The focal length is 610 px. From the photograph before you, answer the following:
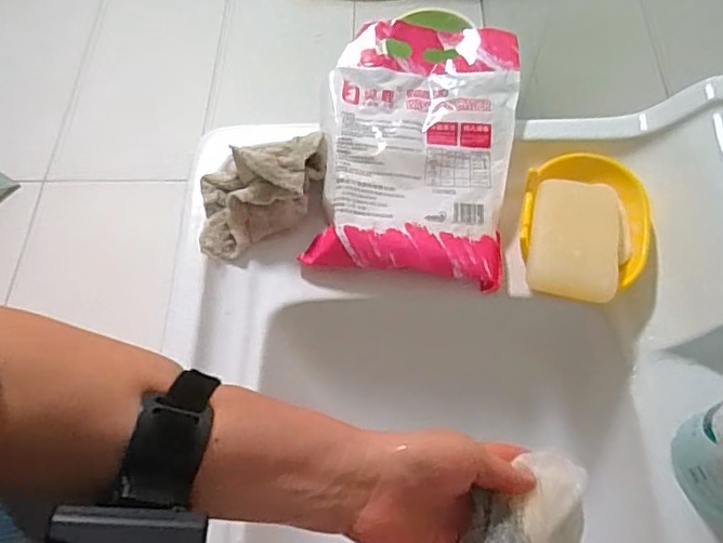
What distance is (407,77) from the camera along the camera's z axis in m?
0.55

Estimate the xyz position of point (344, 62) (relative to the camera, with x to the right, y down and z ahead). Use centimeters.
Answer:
(-1.6, -19.4, 56.5)

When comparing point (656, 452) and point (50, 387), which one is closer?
point (50, 387)

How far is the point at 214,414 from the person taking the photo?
315 millimetres

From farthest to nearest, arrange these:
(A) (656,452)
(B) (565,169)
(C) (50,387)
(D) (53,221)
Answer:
(D) (53,221) → (B) (565,169) → (A) (656,452) → (C) (50,387)

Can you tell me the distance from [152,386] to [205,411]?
30 mm

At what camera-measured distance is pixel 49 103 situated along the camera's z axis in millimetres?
2122

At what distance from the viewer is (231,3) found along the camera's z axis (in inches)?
80.94

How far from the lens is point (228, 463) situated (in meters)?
0.31

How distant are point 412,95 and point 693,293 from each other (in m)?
0.28

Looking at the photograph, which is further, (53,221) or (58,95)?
(58,95)

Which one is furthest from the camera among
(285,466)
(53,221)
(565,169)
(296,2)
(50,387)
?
(296,2)

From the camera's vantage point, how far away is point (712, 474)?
0.38 m

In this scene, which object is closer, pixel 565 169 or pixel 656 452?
pixel 656 452

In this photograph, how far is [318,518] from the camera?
328 mm

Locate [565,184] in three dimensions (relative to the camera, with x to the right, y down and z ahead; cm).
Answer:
(16.8, -7.2, 50.5)

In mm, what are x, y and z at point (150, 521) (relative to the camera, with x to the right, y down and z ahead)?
(-99, 117, 283)

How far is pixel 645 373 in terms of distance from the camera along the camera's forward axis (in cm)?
46.9

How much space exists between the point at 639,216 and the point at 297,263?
0.28 m

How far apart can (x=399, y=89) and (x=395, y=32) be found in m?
0.05

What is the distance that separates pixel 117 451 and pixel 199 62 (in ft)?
7.17

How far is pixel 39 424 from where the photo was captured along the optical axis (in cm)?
28.7

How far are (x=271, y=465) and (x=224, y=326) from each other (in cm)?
19.8
